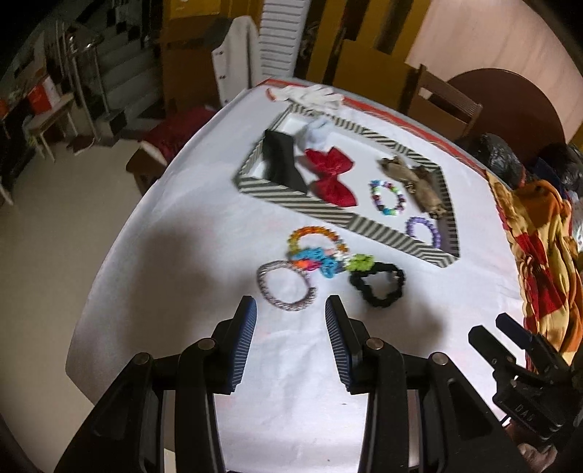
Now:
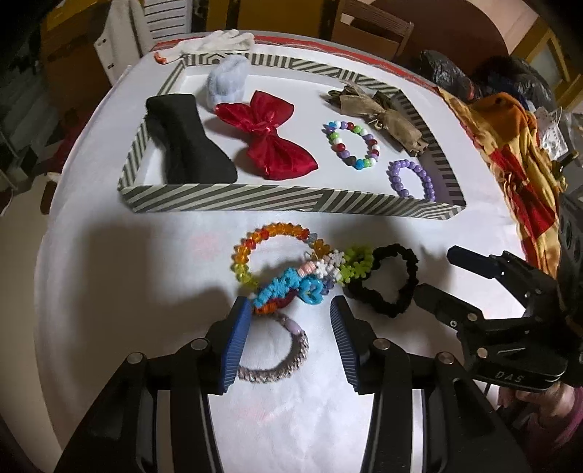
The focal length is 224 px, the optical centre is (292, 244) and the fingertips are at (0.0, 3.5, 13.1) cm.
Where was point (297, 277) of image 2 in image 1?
[323, 254]
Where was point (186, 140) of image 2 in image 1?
[284, 163]
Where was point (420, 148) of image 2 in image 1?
[438, 212]
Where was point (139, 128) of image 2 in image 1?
[257, 145]
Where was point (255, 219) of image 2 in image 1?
[309, 221]
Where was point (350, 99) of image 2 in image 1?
[395, 167]
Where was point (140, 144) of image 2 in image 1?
[256, 154]
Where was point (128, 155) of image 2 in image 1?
[250, 157]
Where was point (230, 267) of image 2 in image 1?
[287, 240]
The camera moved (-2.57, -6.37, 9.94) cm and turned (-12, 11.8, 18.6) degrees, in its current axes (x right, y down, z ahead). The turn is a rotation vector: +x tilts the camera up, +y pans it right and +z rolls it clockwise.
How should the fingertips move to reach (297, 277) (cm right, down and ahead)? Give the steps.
In image 1: (323, 254)
Lens distortion: small
Without the rotation = (323, 254) rotated by (12, -11.8, -18.6) degrees = (271, 204)
Disparity in y = 204 - 277 = -73 px
Pixels from centre = 204 - 244 = -40 px
Depth = (focal length × move down - pixels from centre × move ahead) / disparity = (224 × (-6.37) - (-40) × 9.94) / (-73) = (-1426.88 - (-397.6)) / (-73) = -1029.28 / (-73) = 14.1 cm
Right of the camera = (x - centre x) × depth / focal length = (297 - 292) × 14.1 / 224 = 0.3 cm
Down from the camera = (y - centre y) × depth / focal length = (277 - 244) × 14.1 / 224 = 2.1 cm
From the fingertips = (right, down, depth) - fingertips = (0.3, 2.1, 14.1) - (0.0, 3.5, 13.1) = (0.3, -1.4, 1.0) cm
Between the fingers? maybe
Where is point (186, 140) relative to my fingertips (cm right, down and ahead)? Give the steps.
In image 1: (284, 163)
Lens distortion: too large to triangulate
Depth ≈ 13.8 cm
Right of the camera ≈ -7.7 cm
Down from the camera ≈ -7.6 cm
From the fingertips = (right, down, depth) - fingertips = (-7.7, -7.6, 13.8) - (0.0, 3.5, 13.1) = (-7.7, -11.1, 0.7) cm
Between the fingers? no
